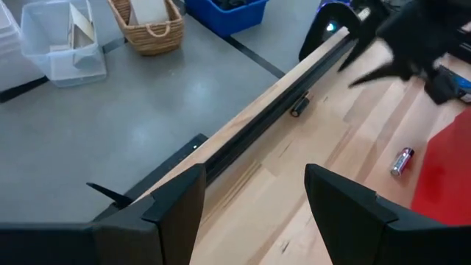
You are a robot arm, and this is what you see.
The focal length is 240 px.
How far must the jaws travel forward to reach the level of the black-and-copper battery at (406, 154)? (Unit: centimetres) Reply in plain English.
The approach-axis offset between the TCP and the black-and-copper battery at (406, 154) is 19.8 centimetres.
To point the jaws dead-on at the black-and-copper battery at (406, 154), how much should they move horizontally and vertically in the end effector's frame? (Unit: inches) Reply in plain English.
The in-plane displacement from the gripper axis to the black-and-copper battery at (406, 154) amounts to 8.7 inches to the right and 3.2 inches down.
